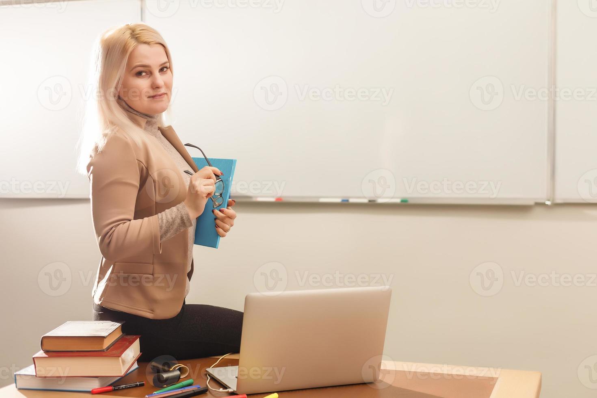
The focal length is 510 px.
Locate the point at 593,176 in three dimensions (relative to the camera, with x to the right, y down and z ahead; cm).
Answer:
(124, -9, 214)

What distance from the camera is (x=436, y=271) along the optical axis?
7.53ft

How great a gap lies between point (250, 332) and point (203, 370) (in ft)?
0.92

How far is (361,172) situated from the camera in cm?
232

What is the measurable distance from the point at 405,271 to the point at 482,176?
0.54 meters

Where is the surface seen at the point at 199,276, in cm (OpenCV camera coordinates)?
(-48, 38, 249)

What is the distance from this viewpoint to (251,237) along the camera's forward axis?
2441mm

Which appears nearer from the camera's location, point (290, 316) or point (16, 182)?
point (290, 316)

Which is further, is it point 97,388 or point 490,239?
point 490,239

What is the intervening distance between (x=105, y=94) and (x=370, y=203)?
4.35ft

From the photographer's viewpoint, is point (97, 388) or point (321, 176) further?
point (321, 176)

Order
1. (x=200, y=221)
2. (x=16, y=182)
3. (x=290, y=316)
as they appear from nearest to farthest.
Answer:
(x=290, y=316) < (x=200, y=221) < (x=16, y=182)

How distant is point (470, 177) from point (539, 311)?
0.65 metres

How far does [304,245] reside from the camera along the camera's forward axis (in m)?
2.40

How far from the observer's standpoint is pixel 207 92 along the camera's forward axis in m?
2.45

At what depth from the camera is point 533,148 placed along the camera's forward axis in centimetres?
219

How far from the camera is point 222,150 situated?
2.44 metres

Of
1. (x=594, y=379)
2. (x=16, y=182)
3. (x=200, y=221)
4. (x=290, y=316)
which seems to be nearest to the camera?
(x=290, y=316)

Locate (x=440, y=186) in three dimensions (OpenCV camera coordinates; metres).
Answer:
(0.63, -0.06, 2.26)

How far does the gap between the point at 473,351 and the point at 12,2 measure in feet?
9.28

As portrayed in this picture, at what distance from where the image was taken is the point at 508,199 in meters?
2.21

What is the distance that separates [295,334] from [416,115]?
1476mm

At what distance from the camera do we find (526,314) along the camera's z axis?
2.23 meters
